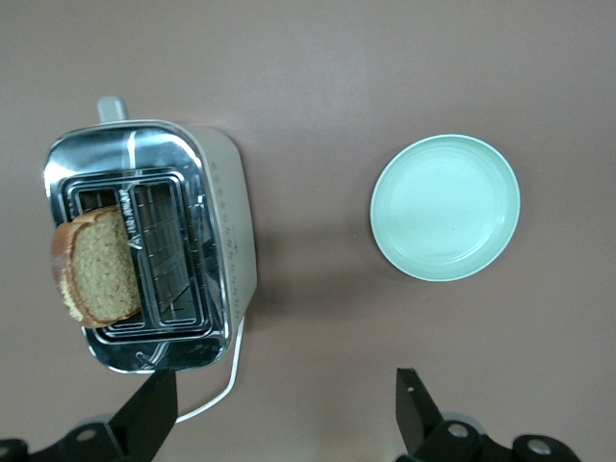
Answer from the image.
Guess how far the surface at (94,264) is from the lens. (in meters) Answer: 0.33
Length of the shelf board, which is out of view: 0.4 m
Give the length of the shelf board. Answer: The shelf board is 0.4 m long.
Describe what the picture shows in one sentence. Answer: A toaster with a slice of bread in one slot sits on a plain surface beside an empty mint-green plate, with dark gripper fingers at the bottom edge.
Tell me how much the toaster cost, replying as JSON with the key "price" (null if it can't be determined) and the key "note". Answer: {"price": null, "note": "The photo can't show what the toaster cost."}
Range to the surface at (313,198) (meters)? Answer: 0.52
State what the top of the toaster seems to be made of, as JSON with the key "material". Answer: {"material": "shiny metal"}
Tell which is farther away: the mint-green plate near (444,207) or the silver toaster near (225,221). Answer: mint-green plate
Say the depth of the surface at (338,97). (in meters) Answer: 0.49
